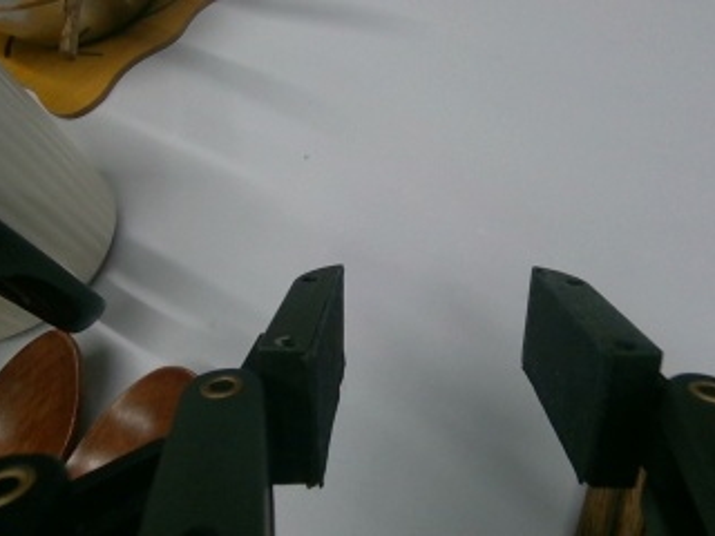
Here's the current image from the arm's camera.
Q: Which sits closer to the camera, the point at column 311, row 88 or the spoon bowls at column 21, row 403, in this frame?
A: The nearer one is the spoon bowls at column 21, row 403.
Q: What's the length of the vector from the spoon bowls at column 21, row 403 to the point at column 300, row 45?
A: Just about 20 cm.
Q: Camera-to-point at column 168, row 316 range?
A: About 18 cm.
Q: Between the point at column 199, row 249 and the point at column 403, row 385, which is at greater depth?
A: The point at column 199, row 249.
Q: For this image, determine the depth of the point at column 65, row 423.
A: About 16 cm from the camera.
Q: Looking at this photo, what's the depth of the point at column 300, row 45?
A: Depth: 25 cm.
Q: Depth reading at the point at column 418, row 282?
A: Around 17 cm.
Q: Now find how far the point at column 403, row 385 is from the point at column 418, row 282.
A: Somewhere around 4 cm.
